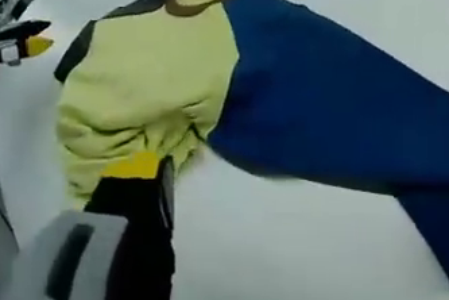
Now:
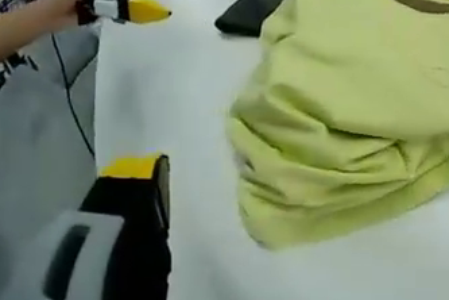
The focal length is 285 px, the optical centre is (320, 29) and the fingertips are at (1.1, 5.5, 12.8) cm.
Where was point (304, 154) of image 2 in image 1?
[83, 152]
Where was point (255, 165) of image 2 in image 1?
[67, 169]
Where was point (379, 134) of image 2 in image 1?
[128, 126]
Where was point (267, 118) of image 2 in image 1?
[64, 133]
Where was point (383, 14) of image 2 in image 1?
[154, 28]
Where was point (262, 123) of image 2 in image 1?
[64, 138]
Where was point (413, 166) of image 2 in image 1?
[153, 145]
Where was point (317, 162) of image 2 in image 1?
[92, 156]
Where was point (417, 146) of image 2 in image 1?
[156, 129]
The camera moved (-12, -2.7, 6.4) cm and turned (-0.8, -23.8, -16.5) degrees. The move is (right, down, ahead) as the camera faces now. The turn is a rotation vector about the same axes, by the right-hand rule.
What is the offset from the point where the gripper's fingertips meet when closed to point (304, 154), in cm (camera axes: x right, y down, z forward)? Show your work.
Same point in image 1: (83, 152)
Lens distortion: too large to triangulate
Estimated depth ≈ 15.8 cm
Right of the camera ≈ -0.9 cm
Down from the camera ≈ 7.4 cm
From the fingertips = (right, down, depth) − fingertips = (-0.9, 7.4, 15.8) − (1.1, 5.5, 12.8) = (-2.0, 1.9, 3.0) cm
Between the fingers? no
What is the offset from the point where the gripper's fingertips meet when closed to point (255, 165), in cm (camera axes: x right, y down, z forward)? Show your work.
Same point in image 1: (67, 169)
Lens distortion: too large to triangulate
Estimated depth ≈ 16.0 cm
Right of the camera ≈ -4.0 cm
Down from the camera ≈ 8.4 cm
From the fingertips = (right, down, depth) − fingertips = (-4.0, 8.4, 16.0) − (1.1, 5.5, 12.8) = (-5.1, 2.9, 3.2) cm
Between the fingers? no
